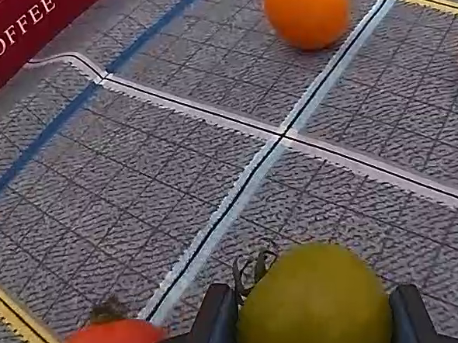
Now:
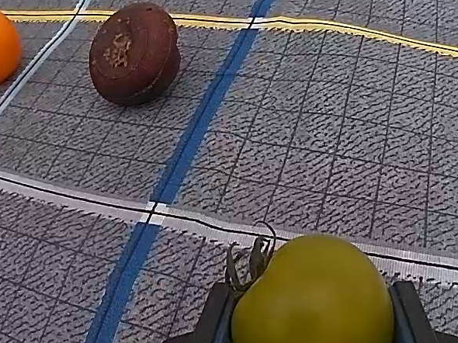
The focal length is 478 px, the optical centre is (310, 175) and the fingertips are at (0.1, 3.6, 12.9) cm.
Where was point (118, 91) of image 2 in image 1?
out of view
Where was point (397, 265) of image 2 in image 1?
out of view
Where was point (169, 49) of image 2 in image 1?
out of view
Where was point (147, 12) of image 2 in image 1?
out of view
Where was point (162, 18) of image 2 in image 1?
out of view
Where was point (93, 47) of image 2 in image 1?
out of view
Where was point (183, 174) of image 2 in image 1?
out of view
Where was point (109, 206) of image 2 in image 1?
out of view
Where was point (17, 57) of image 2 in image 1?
[342, 26]
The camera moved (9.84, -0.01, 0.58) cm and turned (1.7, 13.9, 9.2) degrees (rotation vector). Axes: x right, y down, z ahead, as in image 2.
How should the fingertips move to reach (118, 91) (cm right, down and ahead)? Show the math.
Match in image 1: out of view, so can't triangulate
Depth: about 17.1 cm
Right of the camera: about -7.4 cm
Down from the camera: about -3.3 cm
Offset = (right, down, depth) - fingertips = (-7.4, -3.3, 17.1) - (0.1, 3.6, 12.9) = (-7.5, -6.9, 4.2) cm
Between the fingers? no
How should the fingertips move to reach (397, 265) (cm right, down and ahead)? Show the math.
Match in image 1: out of view, so can't triangulate
Depth: about 13.6 cm
Right of the camera = (x - centre x) * depth / focal length = (397 - 310) * 13.6 / 478 = 2.5 cm
Down from the camera = (y - centre y) * depth / focal length = (265 - 175) * 13.6 / 478 = 2.6 cm
Offset = (right, down, depth) - fingertips = (2.5, 2.6, 13.6) - (0.1, 3.6, 12.9) = (2.4, -1.0, 0.7) cm
Between the fingers? maybe
